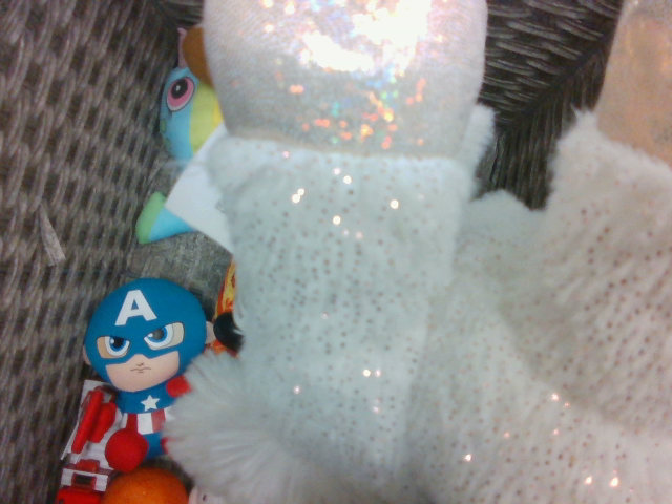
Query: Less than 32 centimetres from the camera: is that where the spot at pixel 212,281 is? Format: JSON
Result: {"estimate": false}
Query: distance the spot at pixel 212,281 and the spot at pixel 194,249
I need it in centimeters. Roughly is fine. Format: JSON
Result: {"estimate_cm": 4}
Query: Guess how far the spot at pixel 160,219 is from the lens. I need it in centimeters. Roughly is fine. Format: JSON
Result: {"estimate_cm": 67}
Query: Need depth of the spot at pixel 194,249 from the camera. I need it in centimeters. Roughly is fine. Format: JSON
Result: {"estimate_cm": 69}
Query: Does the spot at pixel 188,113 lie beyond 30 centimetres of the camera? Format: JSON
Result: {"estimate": true}
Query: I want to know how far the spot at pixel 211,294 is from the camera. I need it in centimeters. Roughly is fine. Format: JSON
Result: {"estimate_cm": 69}
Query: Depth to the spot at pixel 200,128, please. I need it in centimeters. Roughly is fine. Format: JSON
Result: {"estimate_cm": 62}
